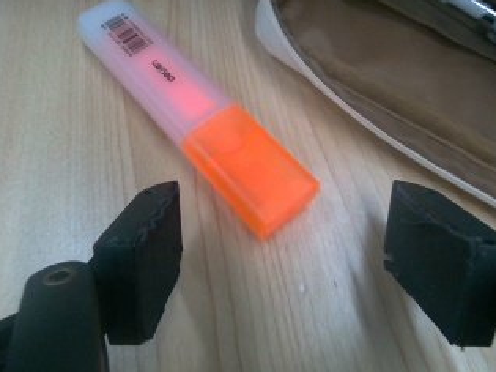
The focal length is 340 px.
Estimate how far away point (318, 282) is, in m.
0.103
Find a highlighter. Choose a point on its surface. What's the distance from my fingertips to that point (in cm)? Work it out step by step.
Where the fingertips would meet: at (281, 204), depth ≈ 11.2 cm
Highlighter: at (263, 182), depth ≈ 10.2 cm
Forward = object depth − fingertip depth = 10.2 − 11.2 = -1.0 cm
Right of the fingertips ≈ -0.6 cm
Down from the fingertips ≈ -0.7 cm
Straight-line distance = √(forward² + right² + down²) = √((-1.0)² + (-0.6)² + (-0.7)²) = 1.4 cm
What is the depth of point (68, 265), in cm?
6.5
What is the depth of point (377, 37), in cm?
13.9
